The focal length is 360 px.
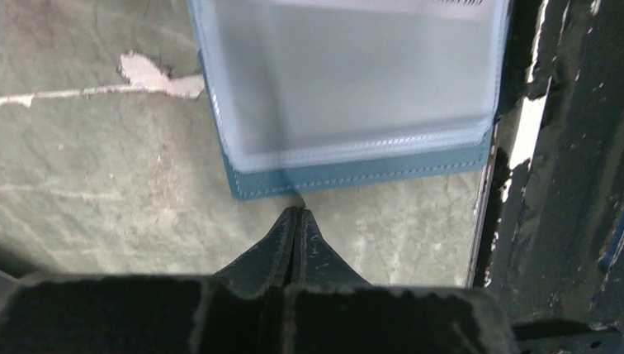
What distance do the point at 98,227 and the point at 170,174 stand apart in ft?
0.136

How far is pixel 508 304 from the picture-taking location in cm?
18.9

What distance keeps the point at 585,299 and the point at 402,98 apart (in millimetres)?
162

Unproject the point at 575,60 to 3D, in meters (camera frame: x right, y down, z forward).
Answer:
(0.098, -0.043, 0.130)

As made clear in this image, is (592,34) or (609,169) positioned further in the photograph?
(609,169)

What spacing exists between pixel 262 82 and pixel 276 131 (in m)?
0.019

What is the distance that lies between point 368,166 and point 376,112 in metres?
0.024

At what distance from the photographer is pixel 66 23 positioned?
0.113m

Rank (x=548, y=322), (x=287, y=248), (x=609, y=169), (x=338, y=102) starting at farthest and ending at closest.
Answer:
1. (x=548, y=322)
2. (x=609, y=169)
3. (x=338, y=102)
4. (x=287, y=248)

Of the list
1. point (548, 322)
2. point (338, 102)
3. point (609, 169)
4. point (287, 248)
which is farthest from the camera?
point (548, 322)

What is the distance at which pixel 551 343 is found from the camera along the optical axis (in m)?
0.196

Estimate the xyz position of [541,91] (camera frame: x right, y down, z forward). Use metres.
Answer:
(0.088, -0.033, 0.135)

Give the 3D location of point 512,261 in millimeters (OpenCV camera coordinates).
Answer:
(100, 42, 175)

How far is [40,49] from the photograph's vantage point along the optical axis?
0.116 metres

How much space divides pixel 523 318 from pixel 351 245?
0.115 m

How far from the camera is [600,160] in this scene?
0.497ft

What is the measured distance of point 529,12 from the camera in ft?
0.401

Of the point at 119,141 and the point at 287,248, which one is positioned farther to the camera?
the point at 119,141

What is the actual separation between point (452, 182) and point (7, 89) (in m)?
0.171

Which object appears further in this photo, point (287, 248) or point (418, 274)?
point (418, 274)

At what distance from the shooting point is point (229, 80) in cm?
12.1

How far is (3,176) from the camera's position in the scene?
136 millimetres

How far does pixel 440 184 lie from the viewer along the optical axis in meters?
0.153
